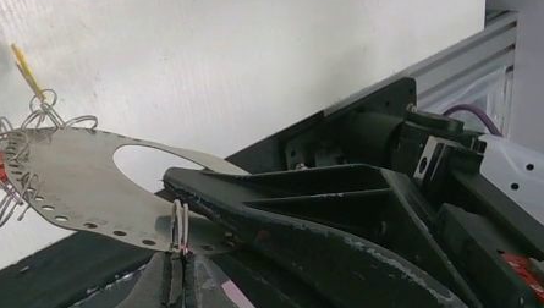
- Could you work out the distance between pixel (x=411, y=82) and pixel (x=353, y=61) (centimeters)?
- ~9 cm
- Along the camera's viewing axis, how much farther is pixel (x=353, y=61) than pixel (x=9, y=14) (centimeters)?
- ~23 cm
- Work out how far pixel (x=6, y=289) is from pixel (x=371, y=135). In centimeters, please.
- ~36 cm
